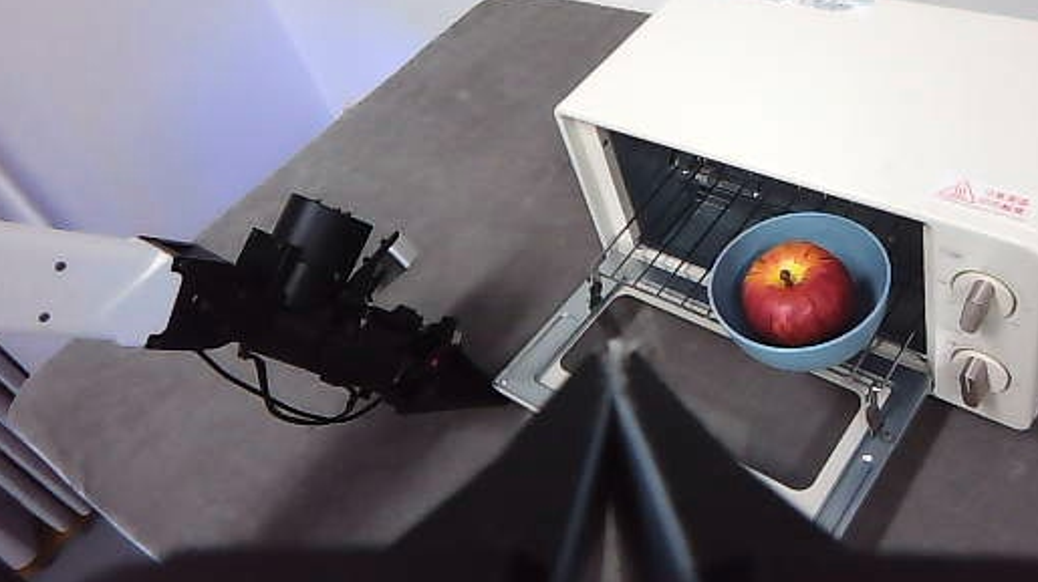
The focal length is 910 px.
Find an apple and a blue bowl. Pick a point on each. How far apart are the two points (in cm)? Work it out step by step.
Apple: pixel (795, 291), depth ~ 58.0 cm
Blue bowl: pixel (835, 232), depth ~ 62.6 cm
Difference in the image plane ~ 5.1 cm
Depth difference = 62.6 - 58.0 = 4.6 cm
Total distance = sqrt(difference in the image plane**2 + depth difference**2) = sqrt(5.1**2 + 4.6**2) = 6.9 cm
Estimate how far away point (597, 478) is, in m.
0.103
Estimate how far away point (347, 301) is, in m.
0.642
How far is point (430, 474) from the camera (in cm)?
71.2
